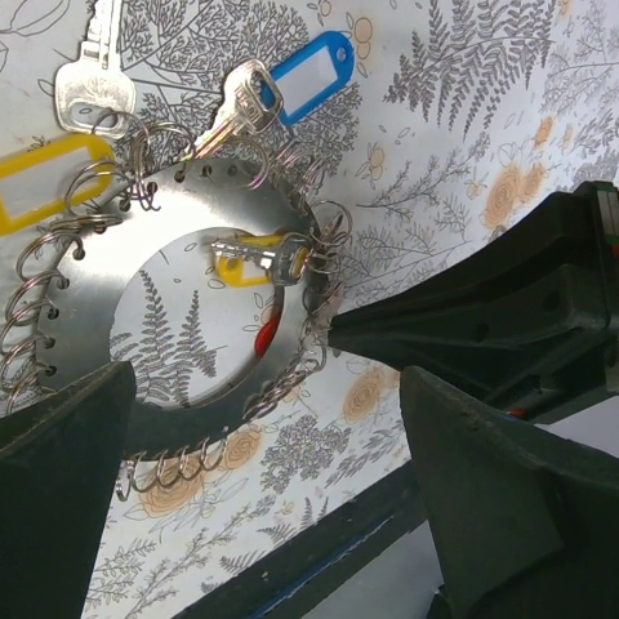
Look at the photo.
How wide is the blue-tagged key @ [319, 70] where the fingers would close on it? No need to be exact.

2 cm.

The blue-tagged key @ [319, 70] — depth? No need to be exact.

21 cm.

